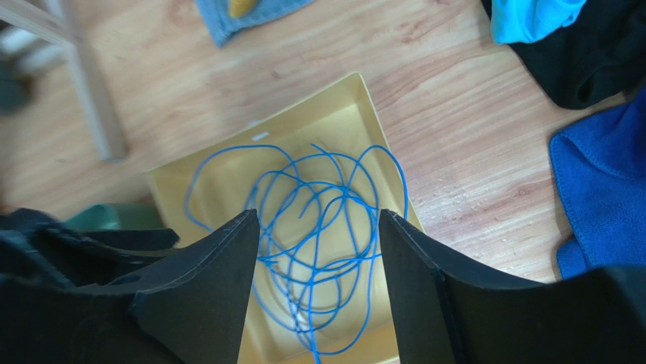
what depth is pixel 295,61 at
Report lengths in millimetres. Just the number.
306

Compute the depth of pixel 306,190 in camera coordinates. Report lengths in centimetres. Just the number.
29.7

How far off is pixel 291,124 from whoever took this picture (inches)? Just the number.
10.8

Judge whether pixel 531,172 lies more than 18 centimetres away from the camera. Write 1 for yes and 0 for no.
1

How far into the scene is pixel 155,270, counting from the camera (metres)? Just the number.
0.081

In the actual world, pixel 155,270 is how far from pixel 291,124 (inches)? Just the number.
8.1

